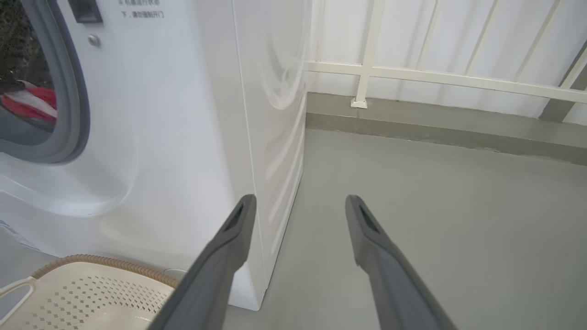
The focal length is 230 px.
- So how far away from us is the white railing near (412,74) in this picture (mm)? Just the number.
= 830
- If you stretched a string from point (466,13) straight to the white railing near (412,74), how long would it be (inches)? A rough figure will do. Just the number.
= 10
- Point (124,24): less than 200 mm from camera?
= Yes
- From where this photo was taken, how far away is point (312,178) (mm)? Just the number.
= 689
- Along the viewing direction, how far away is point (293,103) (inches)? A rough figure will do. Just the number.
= 16
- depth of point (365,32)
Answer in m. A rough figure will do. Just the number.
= 0.81
